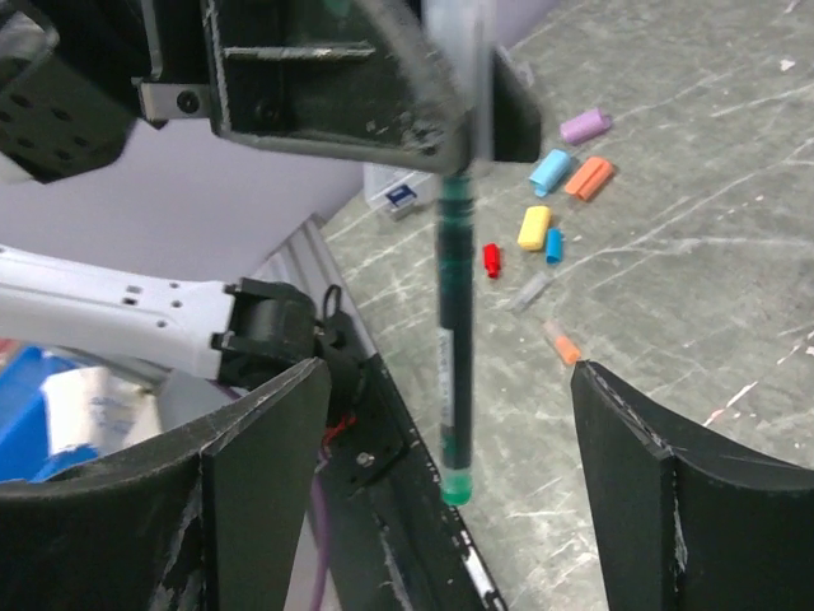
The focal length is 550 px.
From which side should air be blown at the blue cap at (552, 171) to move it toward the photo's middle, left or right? right
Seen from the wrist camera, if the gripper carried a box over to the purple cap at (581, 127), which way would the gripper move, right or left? right
